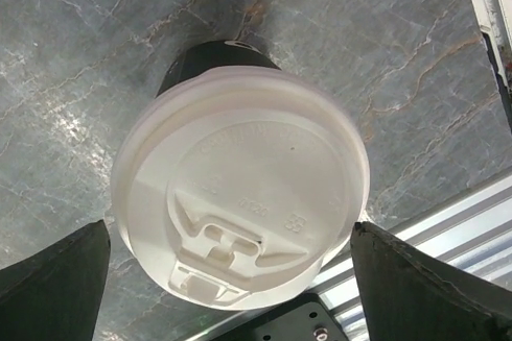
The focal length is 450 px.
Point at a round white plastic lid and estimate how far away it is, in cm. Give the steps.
Pixel: (240, 178)
Endpoints: (154, 278), (322, 91)
Apparent size = √((322 - 154)² + (278 - 91)²) = 251 px
Actual size ≈ 8.3 cm
Depth = focal length × actual size / apparent size = 450 × 8.3 / 251 = 14.9 cm
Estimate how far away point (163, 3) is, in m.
0.223
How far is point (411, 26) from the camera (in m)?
0.242
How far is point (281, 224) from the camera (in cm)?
15.2
